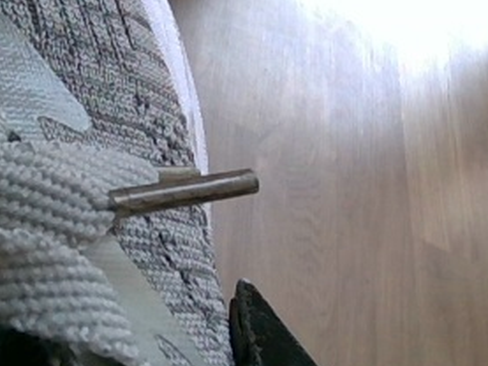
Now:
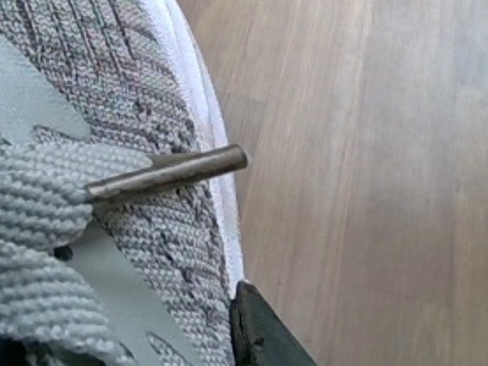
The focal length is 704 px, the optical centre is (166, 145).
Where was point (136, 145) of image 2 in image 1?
moved
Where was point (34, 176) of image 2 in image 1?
moved
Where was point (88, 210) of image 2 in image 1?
moved
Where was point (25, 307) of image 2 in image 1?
moved
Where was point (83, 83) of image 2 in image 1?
moved
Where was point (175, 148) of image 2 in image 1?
moved
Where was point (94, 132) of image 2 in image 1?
moved
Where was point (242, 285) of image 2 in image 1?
on the gripper
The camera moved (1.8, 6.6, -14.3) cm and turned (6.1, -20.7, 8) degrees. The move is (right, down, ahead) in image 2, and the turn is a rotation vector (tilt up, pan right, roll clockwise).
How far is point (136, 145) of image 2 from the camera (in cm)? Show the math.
Same point in image 1: it moved, so can't triangulate
Estimated depth ~ 9.3 cm
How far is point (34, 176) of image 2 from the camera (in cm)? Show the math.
Same point in image 1: it moved, so can't triangulate
Estimated depth ~ 7.1 cm
